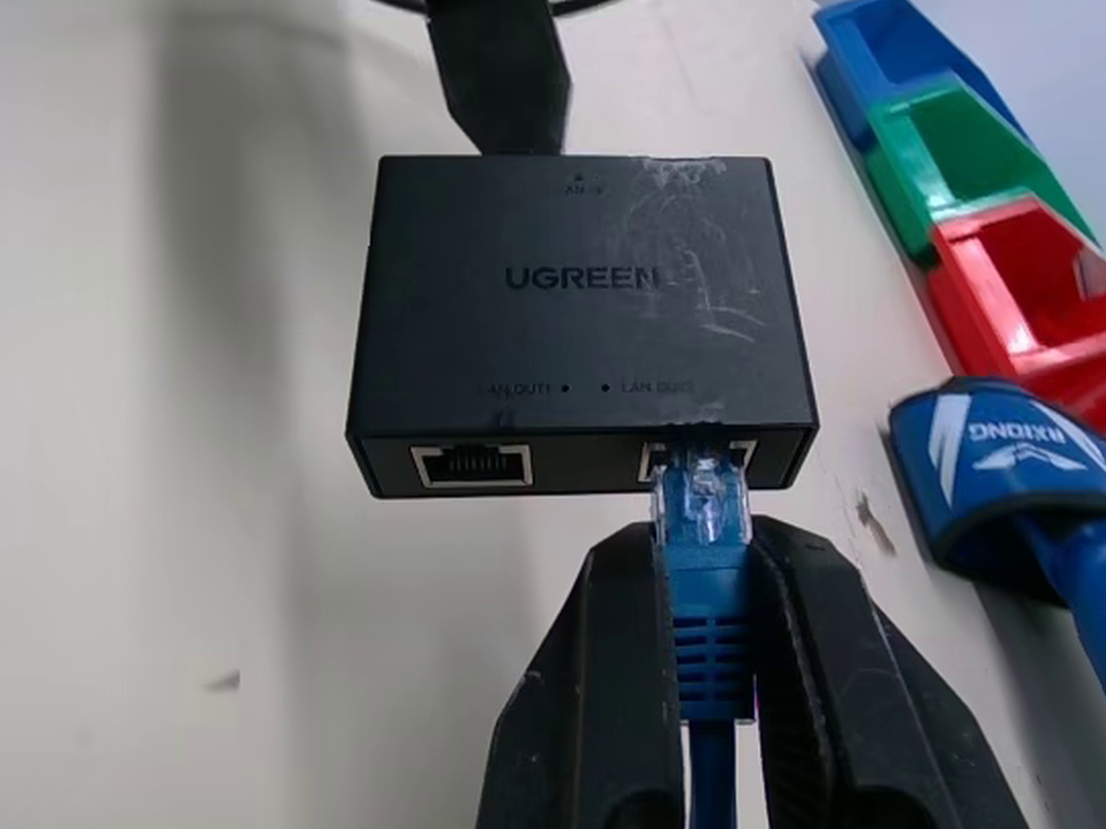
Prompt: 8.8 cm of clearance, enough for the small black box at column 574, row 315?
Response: yes

